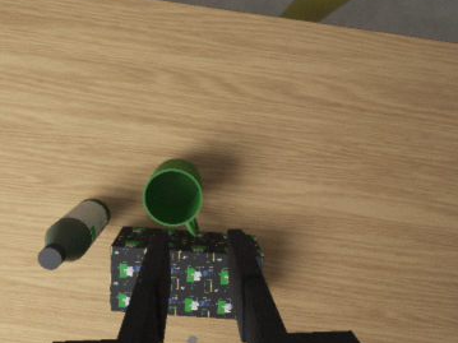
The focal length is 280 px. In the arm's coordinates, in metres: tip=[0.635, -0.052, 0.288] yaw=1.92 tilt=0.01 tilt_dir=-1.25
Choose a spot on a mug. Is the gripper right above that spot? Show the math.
Mug: pixel (174, 194)
Spot straight below the gripper: (196, 144)
Error right in the picture ≈ -0.042 m
Error up in the picture ≈ -0.084 m
Picture right, in the arm's axes = (cos(yaw), sin(yaw)) = (cos(1.92), sin(1.92)) = (-0.342, 0.940)
Picture up, in the arm's axes = (-sin(yaw), cos(yaw)) = (-0.940, -0.342)
Move = error right · picture right + error up · picture up = -0.042 · (-0.342, 0.940) + (-0.084) · (-0.940, -0.342) = (0.093, -0.011) m
Goal = tip + move = (0.635, -0.052) + (0.093, -0.011) = (0.728, -0.063) m
Distance to move = √(0.093² + (-0.011)²) = 0.094 m
Lined up (within 0.02 m)? 0.094 ≥ 0.02, so no
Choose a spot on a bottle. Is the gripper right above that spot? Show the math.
Bottle: pixel (74, 233)
Spot straight below the gripper: (196, 144)
Error right in the picture ≈ -0.169 m
Error up in the picture ≈ -0.100 m
Picture right, in the arm's axes = (cos(yaw), sin(yaw)) = (cos(1.92), sin(1.92)) = (-0.342, 0.940)
Picture up, in the arm's axes = (-sin(yaw), cos(yaw)) = (-0.940, -0.342)
Move = error right · picture right + error up · picture up = -0.169 · (-0.342, 0.940) + (-0.100) · (-0.940, -0.342) = (0.152, -0.125) m
Goal = tip + move = (0.635, -0.052) + (0.152, -0.125) = (0.787, -0.177) m
Distance to move = √(0.152² + (-0.125)²) = 0.197 m
Lined up (within 0.02 m)? 0.197 ≥ 0.02, so no
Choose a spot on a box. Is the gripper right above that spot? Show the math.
Box: pixel (189, 270)
Spot straight below the gripper: (196, 144)
Error right in the picture ≈ -0.018 m
Error up in the picture ≈ -0.185 m
Picture right, in the arm's axes = (cos(yaw), sin(yaw)) = (cos(1.92), sin(1.92)) = (-0.342, 0.940)
Picture up, in the arm's axes = (-sin(yaw), cos(yaw)) = (-0.940, -0.342)
Move = error right · picture right + error up · picture up = -0.018 · (-0.342, 0.940) + (-0.185) · (-0.940, -0.342) = (0.180, 0.046) m
Goal = tip + move = (0.635, -0.052) + (0.180, 0.046) = (0.815, -0.006) m
Distance to move = √(0.180² + 0.046²) = 0.186 m
Lined up (within 0.02 m)? 0.186 ≥ 0.02, so no
